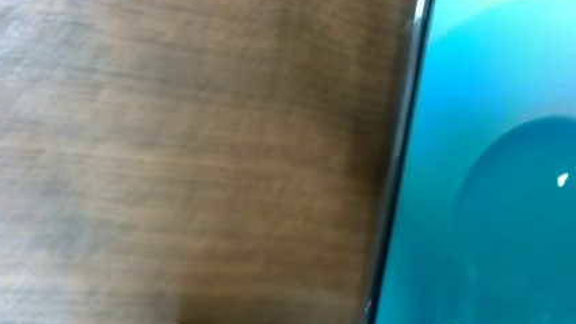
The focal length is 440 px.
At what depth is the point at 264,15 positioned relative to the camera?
0.084 metres

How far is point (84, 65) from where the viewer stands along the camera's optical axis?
3.26 inches

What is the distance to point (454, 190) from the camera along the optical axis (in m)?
0.090

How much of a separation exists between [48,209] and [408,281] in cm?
7.6

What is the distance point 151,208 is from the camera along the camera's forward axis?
0.090m

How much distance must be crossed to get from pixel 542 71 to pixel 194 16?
0.068 m

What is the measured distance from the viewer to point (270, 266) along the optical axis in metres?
0.096

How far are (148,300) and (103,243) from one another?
0.016 m

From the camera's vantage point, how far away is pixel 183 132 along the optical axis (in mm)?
87

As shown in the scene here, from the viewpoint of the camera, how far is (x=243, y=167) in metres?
0.090

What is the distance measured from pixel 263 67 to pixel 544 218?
0.069 meters

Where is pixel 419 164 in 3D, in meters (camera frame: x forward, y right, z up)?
(0.089, 0.027, -0.001)

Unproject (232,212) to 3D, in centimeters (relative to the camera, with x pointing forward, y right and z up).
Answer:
(9.2, -1.1, -1.1)

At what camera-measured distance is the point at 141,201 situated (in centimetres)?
8.9

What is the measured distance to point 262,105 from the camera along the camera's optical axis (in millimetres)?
88

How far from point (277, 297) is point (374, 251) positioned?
0.080 ft

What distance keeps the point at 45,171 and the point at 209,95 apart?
3.4cm

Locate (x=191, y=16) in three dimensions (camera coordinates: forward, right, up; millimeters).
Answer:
(83, -17, 26)
